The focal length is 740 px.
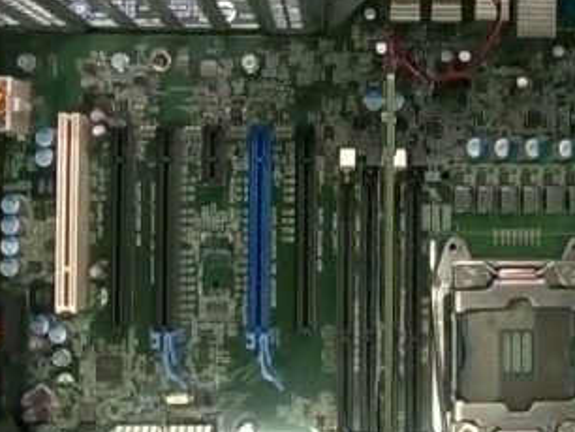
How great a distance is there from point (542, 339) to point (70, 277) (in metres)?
0.209

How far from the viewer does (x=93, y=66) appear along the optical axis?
340 millimetres

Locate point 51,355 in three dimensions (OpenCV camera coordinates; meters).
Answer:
(-0.104, 0.062, 0.342)

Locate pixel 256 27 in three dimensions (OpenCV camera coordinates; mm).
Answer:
(-13, -82, 321)

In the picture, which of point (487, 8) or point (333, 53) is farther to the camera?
point (333, 53)

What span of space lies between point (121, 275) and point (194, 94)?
87 mm

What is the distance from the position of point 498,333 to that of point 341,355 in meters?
0.072

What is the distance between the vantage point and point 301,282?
32.8 cm

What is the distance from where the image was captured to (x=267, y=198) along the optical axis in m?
0.330

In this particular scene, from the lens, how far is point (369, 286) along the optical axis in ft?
1.090

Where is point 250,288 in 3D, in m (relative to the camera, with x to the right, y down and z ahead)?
(-0.015, 0.031, 0.327)

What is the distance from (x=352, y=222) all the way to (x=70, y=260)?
12.3cm

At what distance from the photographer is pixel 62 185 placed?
32.6 cm

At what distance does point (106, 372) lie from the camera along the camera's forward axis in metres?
0.341

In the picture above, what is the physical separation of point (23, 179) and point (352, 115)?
0.492 feet

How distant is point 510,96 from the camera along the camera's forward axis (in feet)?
1.078

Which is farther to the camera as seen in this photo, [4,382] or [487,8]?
[4,382]

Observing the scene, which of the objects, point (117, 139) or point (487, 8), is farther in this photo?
point (117, 139)

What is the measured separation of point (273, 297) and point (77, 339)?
89mm

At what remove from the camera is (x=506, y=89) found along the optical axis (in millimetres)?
329

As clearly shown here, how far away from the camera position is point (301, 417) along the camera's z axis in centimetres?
33.6
